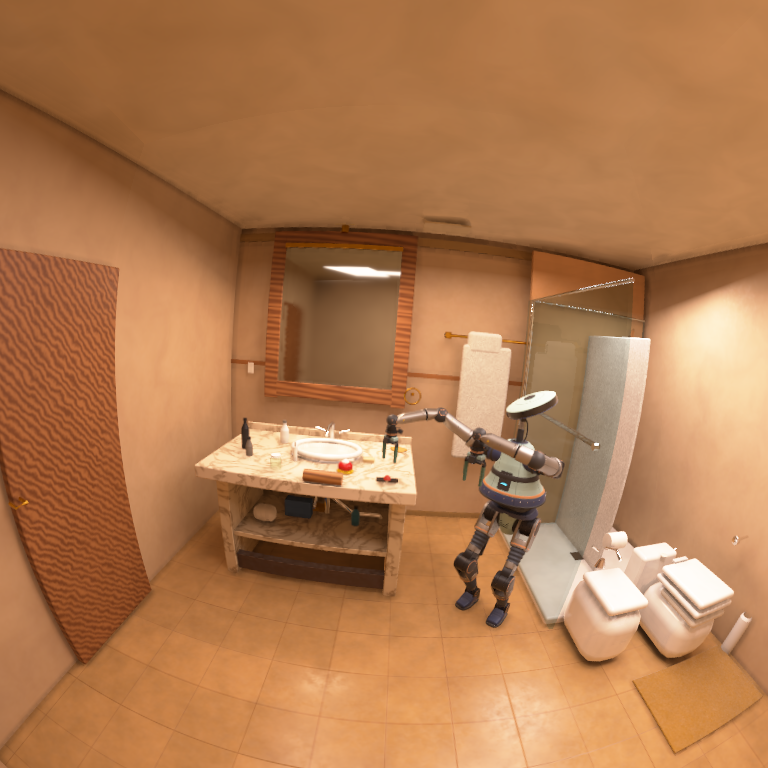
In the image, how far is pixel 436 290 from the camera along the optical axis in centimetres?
305.9

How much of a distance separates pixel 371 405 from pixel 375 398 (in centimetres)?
12.5

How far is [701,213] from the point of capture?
4.333ft

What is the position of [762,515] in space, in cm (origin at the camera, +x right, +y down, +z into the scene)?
(240.4, 83.5, 120.3)

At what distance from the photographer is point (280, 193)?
7.085ft

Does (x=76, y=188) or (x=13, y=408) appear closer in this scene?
(x=13, y=408)

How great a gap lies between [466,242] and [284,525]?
2.790 metres

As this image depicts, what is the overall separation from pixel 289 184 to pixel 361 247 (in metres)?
1.025

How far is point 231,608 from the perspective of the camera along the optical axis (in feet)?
5.941

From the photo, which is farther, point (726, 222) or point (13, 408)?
point (726, 222)

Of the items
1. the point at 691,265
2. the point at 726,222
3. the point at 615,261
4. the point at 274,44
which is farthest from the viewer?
the point at 615,261

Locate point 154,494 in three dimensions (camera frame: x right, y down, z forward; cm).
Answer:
(-158.4, 76.3, 201.3)

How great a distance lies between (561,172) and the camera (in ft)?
4.783

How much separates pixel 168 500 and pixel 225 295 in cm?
182.6

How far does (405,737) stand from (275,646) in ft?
2.945

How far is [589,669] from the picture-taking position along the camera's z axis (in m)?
1.349

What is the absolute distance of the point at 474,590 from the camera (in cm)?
205.9

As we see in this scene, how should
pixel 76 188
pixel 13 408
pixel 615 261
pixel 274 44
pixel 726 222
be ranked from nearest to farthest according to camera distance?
pixel 274 44 < pixel 13 408 < pixel 76 188 < pixel 726 222 < pixel 615 261

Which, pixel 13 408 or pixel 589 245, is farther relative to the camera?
pixel 589 245

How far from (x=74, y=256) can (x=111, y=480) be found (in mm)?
1198

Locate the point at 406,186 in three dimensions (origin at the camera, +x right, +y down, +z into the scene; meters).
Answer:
(0.141, -1.237, 1.985)

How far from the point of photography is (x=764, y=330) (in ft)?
4.401

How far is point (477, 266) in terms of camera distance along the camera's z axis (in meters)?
3.012
